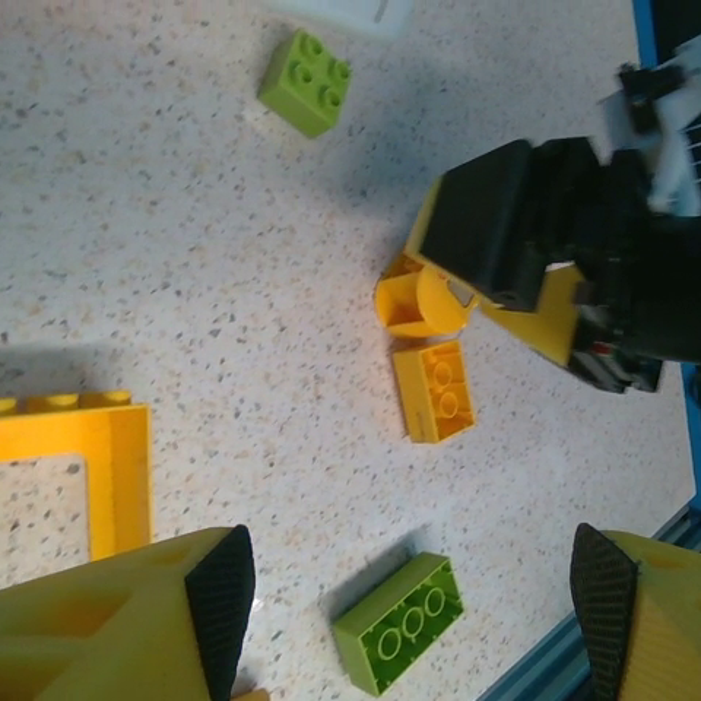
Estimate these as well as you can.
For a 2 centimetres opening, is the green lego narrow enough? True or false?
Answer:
False.
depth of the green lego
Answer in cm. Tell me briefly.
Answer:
26.4 centimetres, roughly.
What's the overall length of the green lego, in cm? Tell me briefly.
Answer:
Maybe 7.0 centimetres.
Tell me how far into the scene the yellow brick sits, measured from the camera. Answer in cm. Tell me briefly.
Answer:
28.8 centimetres from the camera.
